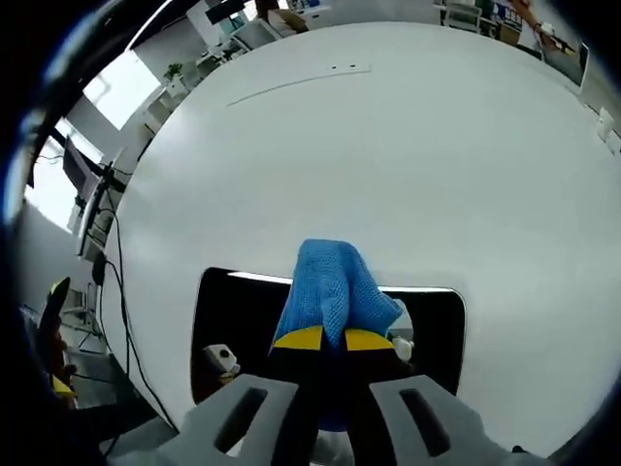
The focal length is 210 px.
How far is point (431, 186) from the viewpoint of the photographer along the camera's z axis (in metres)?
0.15

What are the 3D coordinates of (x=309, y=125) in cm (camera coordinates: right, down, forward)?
(-1.4, -13.2, 21.8)

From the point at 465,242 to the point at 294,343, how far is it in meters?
0.14

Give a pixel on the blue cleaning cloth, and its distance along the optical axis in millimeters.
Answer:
(330,286), 108 millimeters

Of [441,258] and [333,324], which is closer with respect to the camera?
[333,324]

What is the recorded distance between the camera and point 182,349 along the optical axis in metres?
0.16

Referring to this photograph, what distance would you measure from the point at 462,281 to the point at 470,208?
61mm

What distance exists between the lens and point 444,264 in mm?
126

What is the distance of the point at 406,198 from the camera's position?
15.3 centimetres

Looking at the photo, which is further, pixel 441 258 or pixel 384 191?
pixel 384 191

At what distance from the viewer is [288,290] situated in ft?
0.48

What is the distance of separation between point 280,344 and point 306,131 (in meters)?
0.22

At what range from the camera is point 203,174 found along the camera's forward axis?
248mm

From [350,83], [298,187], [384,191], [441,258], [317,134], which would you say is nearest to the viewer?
[441,258]

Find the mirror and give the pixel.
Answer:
[238,325]

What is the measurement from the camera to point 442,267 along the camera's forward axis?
126mm

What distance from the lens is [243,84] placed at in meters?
0.36

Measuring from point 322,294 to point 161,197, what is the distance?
1.123 ft

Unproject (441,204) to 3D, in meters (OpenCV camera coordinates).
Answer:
(0.096, -0.026, 0.142)
